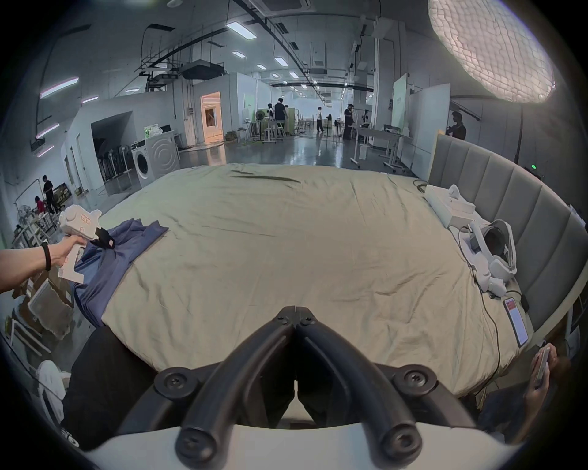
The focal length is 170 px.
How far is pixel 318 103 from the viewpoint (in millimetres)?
5363

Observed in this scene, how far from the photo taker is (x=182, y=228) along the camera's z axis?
1.594ft

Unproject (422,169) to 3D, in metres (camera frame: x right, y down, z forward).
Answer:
(2.282, -1.180, 2.411)

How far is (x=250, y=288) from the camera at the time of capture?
325mm

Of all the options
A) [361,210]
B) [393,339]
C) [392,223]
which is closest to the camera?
[393,339]

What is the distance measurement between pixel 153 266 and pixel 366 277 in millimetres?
516

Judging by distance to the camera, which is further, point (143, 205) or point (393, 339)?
point (143, 205)

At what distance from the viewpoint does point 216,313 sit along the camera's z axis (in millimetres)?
274

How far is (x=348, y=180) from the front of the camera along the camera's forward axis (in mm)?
824

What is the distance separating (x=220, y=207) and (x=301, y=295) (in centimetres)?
45.0

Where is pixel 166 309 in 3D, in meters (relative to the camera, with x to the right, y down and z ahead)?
(-0.252, 0.147, 0.264)

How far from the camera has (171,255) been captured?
0.389m

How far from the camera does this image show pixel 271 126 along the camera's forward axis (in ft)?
17.814

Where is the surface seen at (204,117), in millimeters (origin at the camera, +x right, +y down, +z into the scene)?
(-3769, -4939, 5591)

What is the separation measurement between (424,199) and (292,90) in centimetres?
711.5

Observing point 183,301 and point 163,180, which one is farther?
point 163,180

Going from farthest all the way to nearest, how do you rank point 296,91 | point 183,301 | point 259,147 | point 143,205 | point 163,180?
point 296,91 > point 259,147 > point 163,180 > point 143,205 > point 183,301

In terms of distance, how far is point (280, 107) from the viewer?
5.295m

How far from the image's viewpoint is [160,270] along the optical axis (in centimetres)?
34.1

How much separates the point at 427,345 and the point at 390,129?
12.454ft

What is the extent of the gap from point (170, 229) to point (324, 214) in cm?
51.2

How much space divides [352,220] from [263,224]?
27.3 cm

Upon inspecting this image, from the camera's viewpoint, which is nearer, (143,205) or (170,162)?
(143,205)
